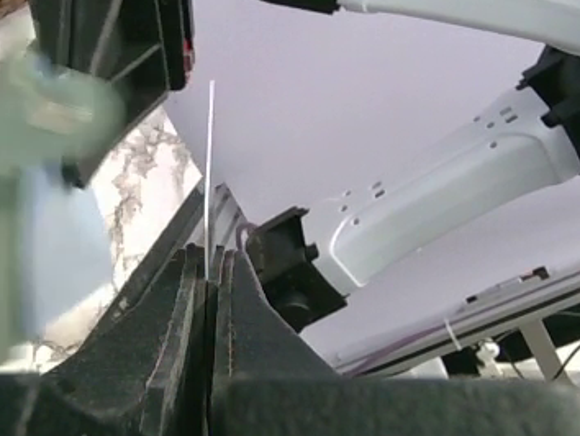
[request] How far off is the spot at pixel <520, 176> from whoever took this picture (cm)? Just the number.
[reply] 44.5
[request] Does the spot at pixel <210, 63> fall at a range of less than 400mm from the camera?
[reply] No.
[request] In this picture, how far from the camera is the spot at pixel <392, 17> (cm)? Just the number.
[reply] 74.3
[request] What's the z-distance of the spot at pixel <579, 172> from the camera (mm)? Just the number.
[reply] 444
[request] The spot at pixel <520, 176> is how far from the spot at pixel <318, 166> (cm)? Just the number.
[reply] 39.0
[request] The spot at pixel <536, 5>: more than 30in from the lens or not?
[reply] No.
